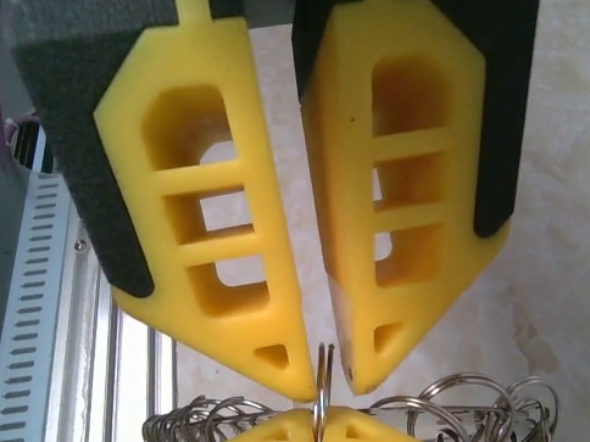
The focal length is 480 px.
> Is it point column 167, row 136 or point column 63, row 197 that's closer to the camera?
Point column 167, row 136
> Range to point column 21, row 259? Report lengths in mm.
Approximately 400 millimetres
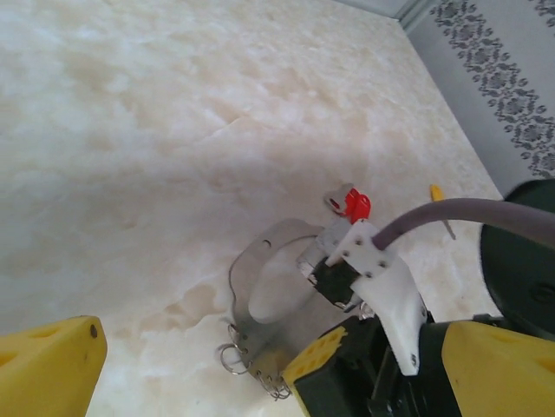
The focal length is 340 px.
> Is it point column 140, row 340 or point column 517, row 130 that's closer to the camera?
Point column 140, row 340
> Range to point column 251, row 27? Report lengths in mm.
Approximately 436 millimetres
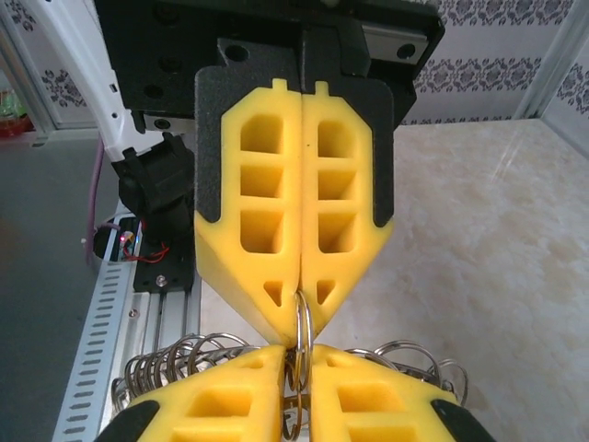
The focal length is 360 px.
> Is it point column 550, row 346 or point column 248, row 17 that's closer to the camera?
Point column 248, row 17
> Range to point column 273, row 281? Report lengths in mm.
Approximately 87 millimetres
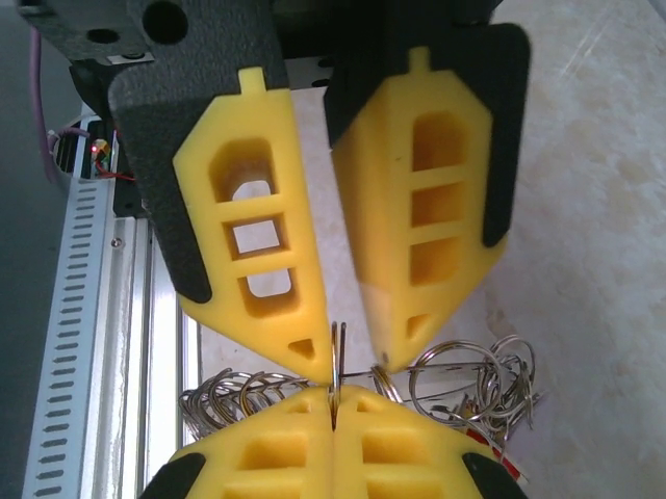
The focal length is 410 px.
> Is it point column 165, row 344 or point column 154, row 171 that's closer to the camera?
Point column 154, row 171
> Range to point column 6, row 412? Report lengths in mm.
Approximately 322 millimetres
